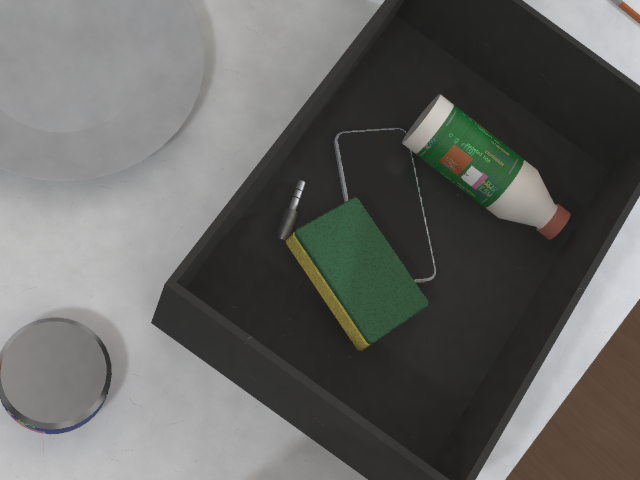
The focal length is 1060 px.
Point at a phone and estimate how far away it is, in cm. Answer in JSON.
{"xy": [387, 193], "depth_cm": 92.6}
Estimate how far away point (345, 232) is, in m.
0.876
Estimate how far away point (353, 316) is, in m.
0.847
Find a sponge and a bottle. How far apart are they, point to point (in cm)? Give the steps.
Sponge: pixel (357, 272), depth ≈ 86.5 cm
Bottle: pixel (484, 167), depth ≈ 90.4 cm
Gap across the image ≈ 14.1 cm
Depth gap = 90.4 − 86.5 = 3.9 cm
Distance = √(gap across the image² + depth gap²) = √(14.1² + 3.9²) = 14.6 cm
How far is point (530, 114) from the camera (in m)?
0.994
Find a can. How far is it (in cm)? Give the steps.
Location: (54, 375)
Edges: (55, 318), (55, 433)
Apparent size = 433 − 318 = 115 px
Physical size ≈ 8.6 cm
Depth = focal length × physical size ÷ apparent size = 1060 × 8.6 ÷ 115 = 79.3 cm
